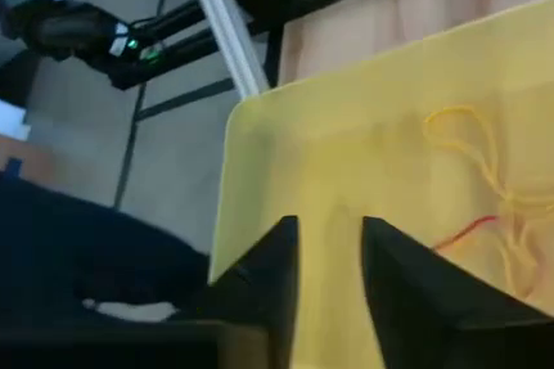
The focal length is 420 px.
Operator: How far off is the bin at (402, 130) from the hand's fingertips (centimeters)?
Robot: around 20.2 cm
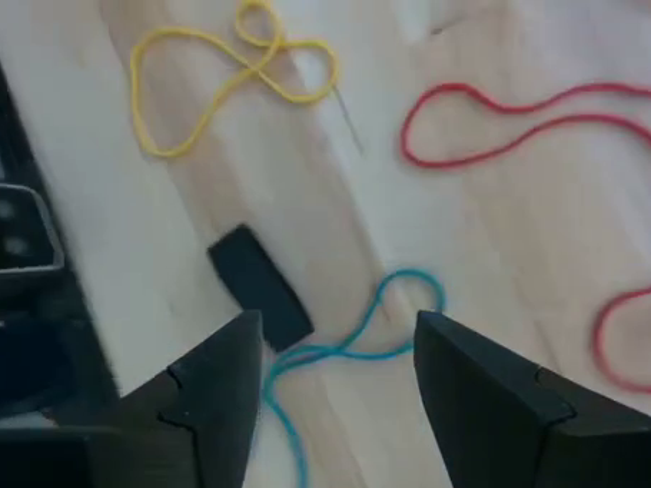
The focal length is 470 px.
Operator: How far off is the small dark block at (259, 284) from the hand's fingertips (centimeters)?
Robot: around 9.2 cm
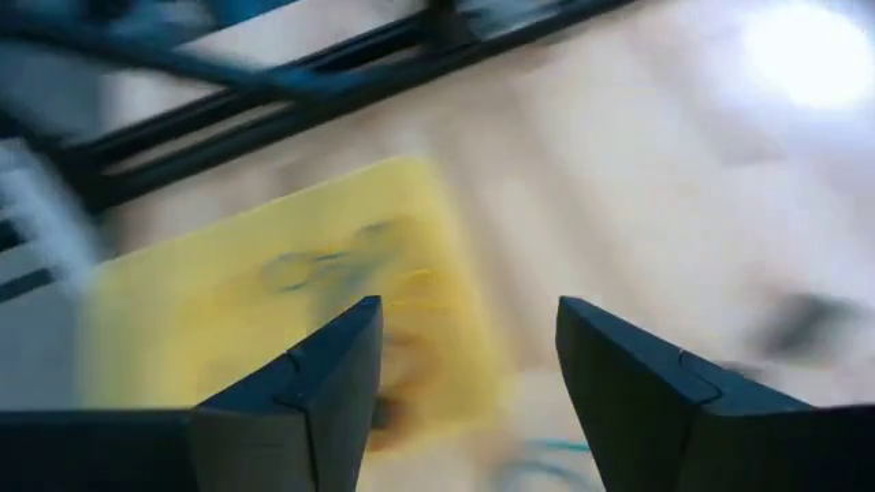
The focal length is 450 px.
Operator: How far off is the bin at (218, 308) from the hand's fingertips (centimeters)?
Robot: around 32.2 cm
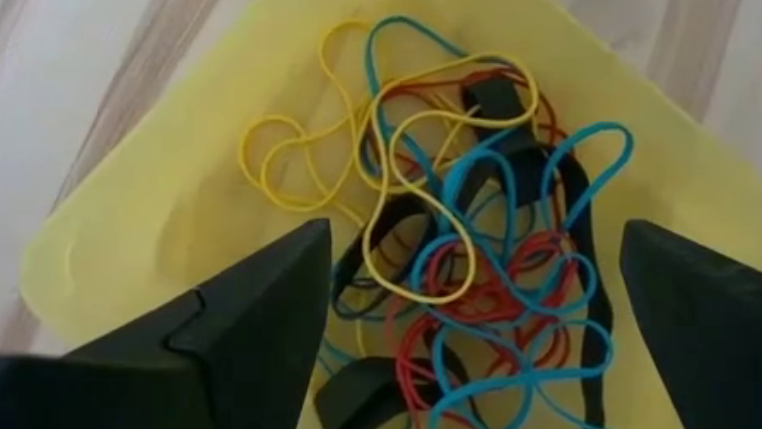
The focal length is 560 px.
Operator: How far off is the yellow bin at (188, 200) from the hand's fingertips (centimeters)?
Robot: around 17.2 cm
